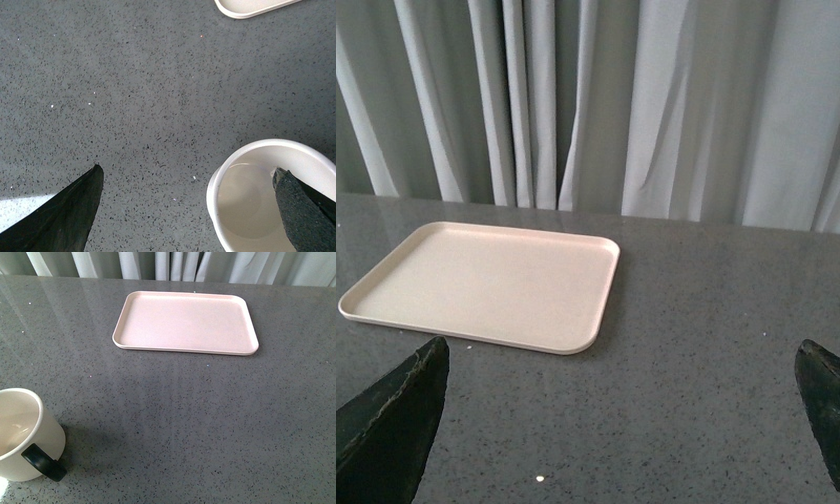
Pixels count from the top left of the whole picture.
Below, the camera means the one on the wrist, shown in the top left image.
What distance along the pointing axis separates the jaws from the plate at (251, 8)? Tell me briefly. The along-axis distance from the fingertips to the plate at (251, 8) works out to 0.254 m.
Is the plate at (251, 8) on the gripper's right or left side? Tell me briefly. To center on the plate at (251, 8), the arm must translate right.
